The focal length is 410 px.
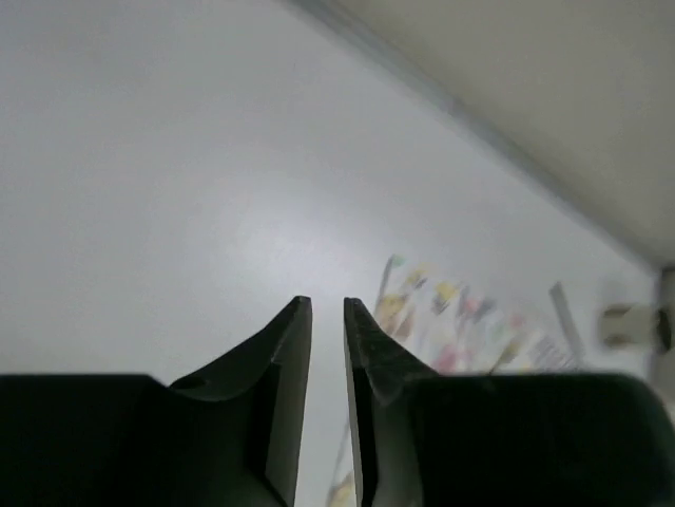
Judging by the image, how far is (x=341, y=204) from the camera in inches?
19.64

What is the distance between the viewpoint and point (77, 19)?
0.386m

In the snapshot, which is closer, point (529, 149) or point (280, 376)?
point (280, 376)

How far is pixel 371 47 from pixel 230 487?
22.19 inches

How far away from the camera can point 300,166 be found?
47.9cm

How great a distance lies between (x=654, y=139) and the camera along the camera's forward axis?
530 mm

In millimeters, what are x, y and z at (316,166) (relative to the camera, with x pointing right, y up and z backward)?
(-28, 110, -489)

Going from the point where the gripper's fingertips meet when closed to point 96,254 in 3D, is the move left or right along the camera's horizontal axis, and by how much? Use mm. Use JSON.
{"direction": "left", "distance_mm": 216}

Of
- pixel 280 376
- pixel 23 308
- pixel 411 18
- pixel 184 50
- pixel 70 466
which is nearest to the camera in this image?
pixel 70 466

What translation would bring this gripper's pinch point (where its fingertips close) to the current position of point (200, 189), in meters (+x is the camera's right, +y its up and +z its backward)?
(-0.137, 0.088, -0.273)

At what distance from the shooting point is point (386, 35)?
1.655ft

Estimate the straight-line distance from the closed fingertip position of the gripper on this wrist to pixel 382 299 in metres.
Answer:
0.368

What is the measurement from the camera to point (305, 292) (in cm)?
46.3

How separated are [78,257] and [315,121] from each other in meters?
0.292

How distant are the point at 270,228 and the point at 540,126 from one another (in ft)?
1.316

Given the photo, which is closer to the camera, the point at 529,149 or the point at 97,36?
the point at 97,36

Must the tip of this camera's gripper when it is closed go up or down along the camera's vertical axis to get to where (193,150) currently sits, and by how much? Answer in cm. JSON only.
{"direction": "up", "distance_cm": 12.8}

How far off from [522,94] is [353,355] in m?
0.545

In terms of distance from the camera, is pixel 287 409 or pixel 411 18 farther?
pixel 411 18

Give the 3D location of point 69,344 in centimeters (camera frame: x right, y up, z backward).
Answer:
(-23.6, -7.4, -35.4)

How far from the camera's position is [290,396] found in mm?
94

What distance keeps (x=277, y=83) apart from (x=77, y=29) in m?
0.199

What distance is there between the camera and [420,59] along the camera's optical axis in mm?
524

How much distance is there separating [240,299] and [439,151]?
0.351 m

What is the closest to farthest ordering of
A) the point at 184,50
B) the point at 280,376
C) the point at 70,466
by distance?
the point at 70,466, the point at 280,376, the point at 184,50

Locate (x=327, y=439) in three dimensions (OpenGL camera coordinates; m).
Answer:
(-0.014, -0.201, -0.458)

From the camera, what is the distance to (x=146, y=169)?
40.0 cm
